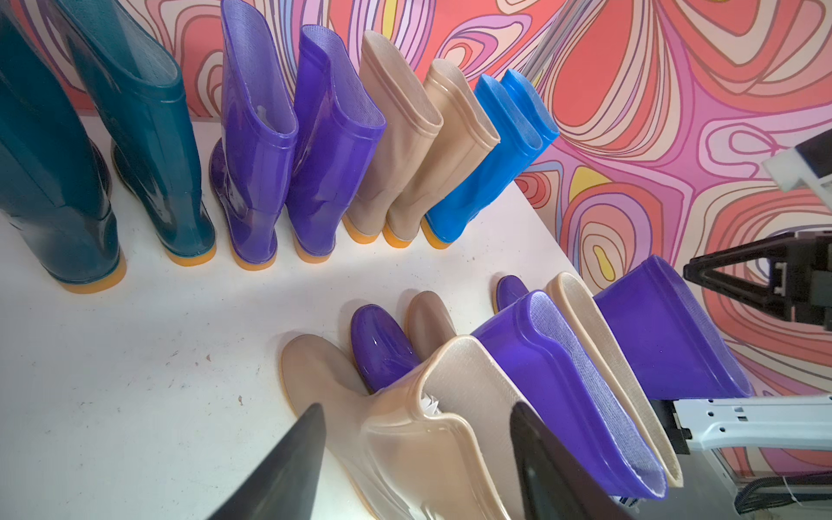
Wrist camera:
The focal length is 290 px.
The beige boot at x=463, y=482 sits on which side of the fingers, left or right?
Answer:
Right
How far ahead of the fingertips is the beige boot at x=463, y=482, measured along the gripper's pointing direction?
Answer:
36 millimetres
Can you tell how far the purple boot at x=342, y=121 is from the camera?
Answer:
271 millimetres
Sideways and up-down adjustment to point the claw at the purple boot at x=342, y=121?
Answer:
Left by 70 millimetres / up by 70 millimetres
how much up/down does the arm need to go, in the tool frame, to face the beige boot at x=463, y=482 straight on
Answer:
Down by 106 millimetres
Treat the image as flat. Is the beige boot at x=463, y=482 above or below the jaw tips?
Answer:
Below
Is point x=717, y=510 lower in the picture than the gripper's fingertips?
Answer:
Yes
